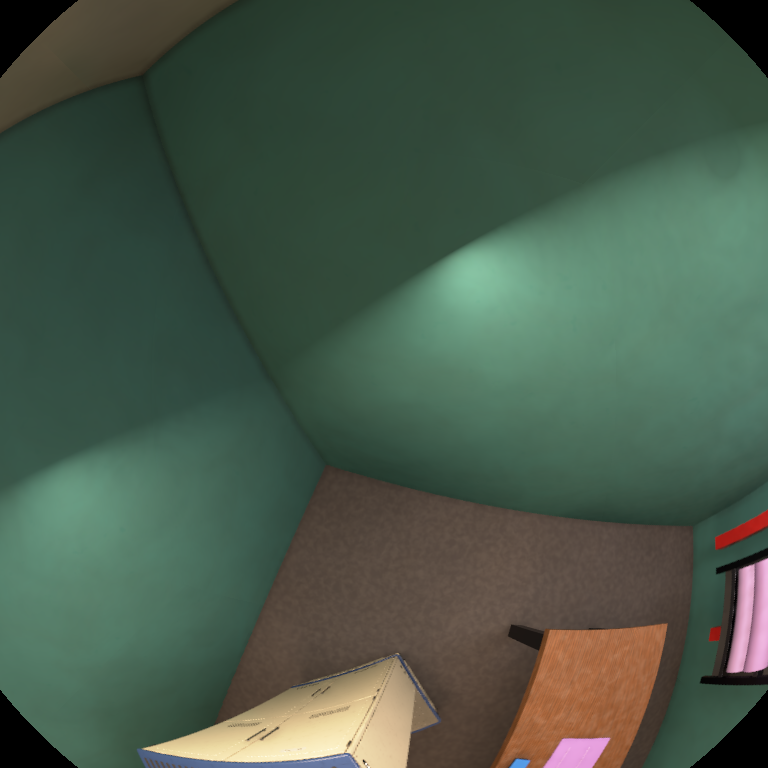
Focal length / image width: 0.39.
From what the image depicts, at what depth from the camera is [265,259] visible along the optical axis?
0.89m

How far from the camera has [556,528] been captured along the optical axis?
1736mm

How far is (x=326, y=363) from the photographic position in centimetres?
123.7

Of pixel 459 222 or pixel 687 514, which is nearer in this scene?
pixel 459 222

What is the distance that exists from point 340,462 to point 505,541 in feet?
4.45

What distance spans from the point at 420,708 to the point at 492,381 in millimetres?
1937

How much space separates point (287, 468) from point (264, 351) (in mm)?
848

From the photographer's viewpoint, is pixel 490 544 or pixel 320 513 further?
pixel 320 513

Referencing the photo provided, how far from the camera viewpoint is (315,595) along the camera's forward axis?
1.67 meters

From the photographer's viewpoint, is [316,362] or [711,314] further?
[316,362]

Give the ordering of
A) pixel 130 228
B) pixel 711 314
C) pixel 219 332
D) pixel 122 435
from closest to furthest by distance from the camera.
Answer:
pixel 711 314, pixel 130 228, pixel 122 435, pixel 219 332

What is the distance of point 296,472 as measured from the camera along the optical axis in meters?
1.91

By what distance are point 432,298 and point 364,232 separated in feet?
0.88

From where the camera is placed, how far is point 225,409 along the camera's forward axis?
1.22m

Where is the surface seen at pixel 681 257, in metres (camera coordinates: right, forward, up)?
(0.728, 0.410, 0.309)

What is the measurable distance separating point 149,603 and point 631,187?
2.12 m

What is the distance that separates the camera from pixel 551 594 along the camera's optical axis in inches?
56.55

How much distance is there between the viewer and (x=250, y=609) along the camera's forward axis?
57.67 inches

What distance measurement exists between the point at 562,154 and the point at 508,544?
7.055 feet

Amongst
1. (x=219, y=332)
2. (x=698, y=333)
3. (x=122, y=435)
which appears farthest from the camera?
(x=219, y=332)

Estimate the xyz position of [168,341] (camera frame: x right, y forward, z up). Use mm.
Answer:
(-786, 873, 155)

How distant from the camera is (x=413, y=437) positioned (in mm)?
1489

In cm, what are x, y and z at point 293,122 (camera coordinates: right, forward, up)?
(-22.2, 50.1, 64.2)
